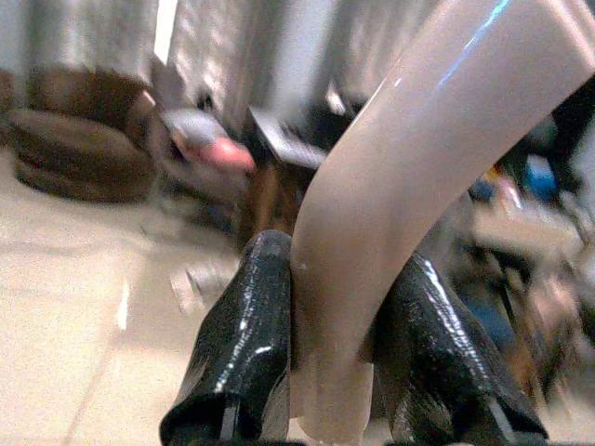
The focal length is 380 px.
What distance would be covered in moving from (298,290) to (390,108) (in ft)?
0.119

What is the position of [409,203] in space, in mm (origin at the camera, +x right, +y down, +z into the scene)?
(18, -3, 62)

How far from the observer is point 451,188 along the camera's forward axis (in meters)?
0.062

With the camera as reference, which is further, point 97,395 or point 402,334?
point 97,395

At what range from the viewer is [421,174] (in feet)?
0.199

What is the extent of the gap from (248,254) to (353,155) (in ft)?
0.092

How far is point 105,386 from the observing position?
3.072 ft

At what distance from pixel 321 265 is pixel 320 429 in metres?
0.045

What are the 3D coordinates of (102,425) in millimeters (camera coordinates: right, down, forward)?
(-451, 473, 866)

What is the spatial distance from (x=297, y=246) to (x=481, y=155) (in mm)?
35

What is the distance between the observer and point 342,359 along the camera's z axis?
75mm

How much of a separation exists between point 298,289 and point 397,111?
3.6 cm

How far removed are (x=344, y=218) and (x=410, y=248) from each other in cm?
1.3

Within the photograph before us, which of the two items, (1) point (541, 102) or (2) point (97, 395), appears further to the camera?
(2) point (97, 395)

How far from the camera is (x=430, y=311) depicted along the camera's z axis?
0.060 metres

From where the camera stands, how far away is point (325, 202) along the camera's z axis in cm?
6.5

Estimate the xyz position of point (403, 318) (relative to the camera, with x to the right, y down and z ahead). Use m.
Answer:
(0.018, 0.016, 0.063)

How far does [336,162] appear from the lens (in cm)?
6.6

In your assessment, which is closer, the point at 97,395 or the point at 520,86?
the point at 520,86

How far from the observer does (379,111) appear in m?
0.063

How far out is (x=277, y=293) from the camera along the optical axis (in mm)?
64
